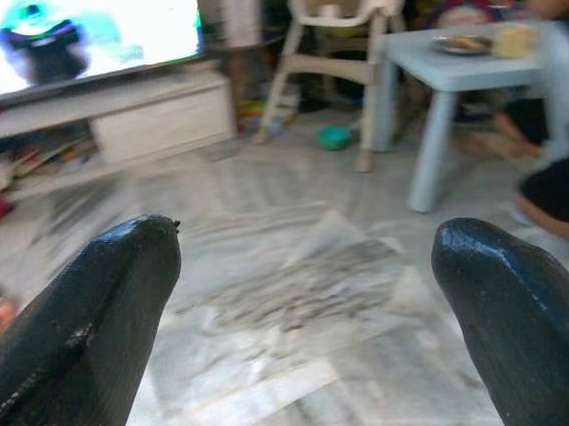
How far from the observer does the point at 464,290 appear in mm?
88

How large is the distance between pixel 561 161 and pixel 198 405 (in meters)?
0.98

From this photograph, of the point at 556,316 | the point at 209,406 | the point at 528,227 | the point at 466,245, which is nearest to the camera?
the point at 556,316

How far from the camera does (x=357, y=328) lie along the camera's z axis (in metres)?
1.00

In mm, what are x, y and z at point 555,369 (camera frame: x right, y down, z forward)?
(41, 23, 61)

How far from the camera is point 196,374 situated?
3.105 feet

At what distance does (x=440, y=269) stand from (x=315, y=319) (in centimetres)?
96.9

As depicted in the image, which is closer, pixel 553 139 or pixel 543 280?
pixel 543 280

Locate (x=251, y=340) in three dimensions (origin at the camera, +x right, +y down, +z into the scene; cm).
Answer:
(-8.1, 31.2, 100.2)

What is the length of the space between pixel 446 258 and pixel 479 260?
1.4 cm

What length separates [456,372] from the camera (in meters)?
0.91

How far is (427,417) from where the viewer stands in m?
0.84

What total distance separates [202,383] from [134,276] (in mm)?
949

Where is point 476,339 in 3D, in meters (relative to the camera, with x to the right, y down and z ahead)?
(0.039, 0.026, 0.084)

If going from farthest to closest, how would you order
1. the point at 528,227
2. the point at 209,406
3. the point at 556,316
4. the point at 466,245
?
the point at 528,227
the point at 209,406
the point at 466,245
the point at 556,316

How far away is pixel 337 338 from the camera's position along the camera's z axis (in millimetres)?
989

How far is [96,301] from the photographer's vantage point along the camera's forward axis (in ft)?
0.21

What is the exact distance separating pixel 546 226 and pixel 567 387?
3.334ft

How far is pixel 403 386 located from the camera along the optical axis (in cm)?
89.0

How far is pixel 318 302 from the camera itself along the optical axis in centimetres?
107.7

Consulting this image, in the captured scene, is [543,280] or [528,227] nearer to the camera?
[543,280]

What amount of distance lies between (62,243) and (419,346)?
1.16 metres

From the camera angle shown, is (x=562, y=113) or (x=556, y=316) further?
(x=562, y=113)
